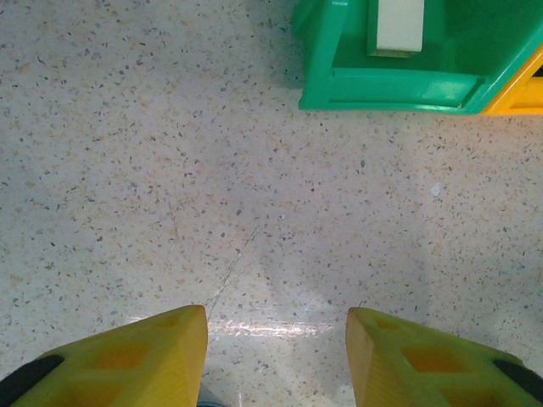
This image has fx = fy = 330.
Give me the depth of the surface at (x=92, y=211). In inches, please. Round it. 8 in.
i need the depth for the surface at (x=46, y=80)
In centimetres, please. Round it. 20 cm.
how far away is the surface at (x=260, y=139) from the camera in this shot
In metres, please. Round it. 0.22 m.
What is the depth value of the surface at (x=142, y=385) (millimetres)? 54 mm.
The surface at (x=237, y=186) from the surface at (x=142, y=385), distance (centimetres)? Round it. 17 cm.
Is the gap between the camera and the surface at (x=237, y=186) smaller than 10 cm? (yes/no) No.
